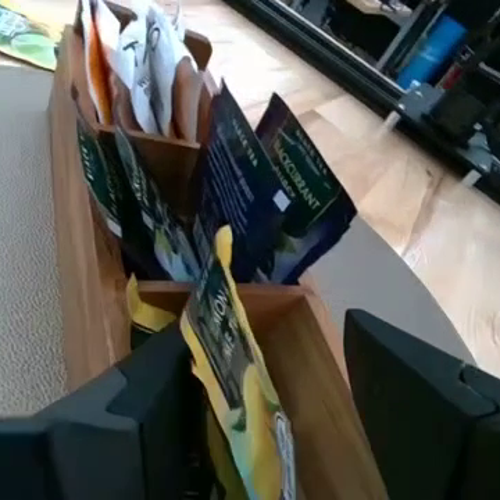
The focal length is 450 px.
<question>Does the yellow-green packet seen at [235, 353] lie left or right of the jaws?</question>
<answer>Left for the yellow-green packet seen at [235, 353].</answer>
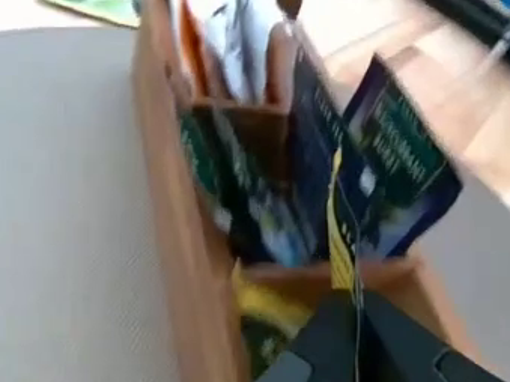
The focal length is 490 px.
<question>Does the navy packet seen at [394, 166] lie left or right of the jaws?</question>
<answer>Right for the navy packet seen at [394, 166].</answer>
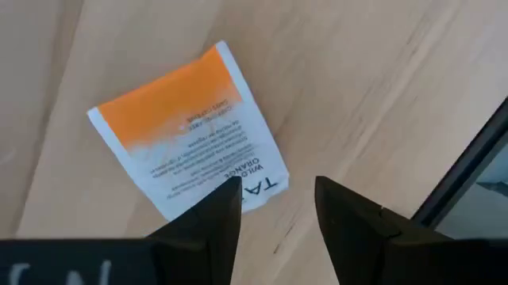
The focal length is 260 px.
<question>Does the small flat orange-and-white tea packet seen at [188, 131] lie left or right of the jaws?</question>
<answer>Left for the small flat orange-and-white tea packet seen at [188, 131].</answer>
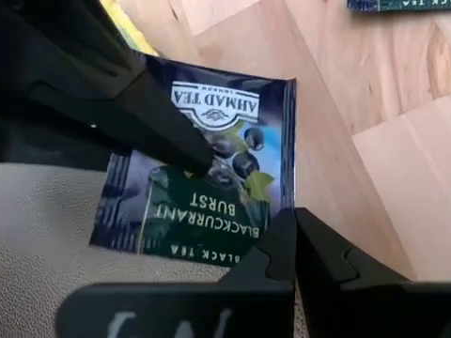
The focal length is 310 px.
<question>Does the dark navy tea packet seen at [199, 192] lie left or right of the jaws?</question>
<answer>Left for the dark navy tea packet seen at [199, 192].</answer>
